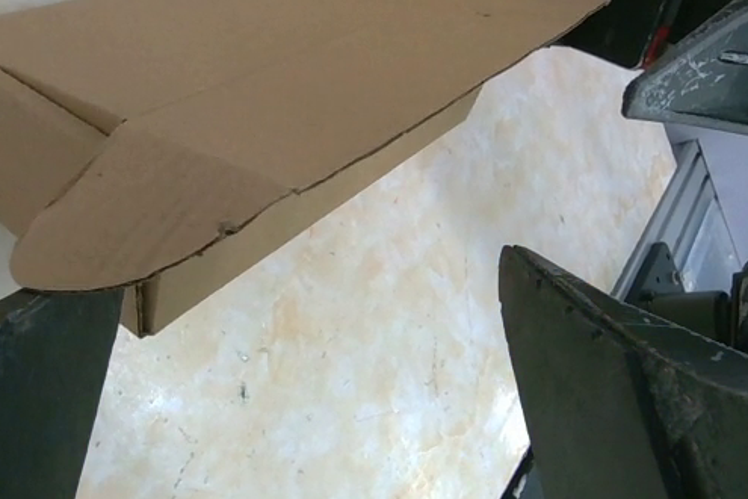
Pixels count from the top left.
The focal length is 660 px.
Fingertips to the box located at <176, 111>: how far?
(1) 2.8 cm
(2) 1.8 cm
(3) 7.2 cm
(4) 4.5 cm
(4)
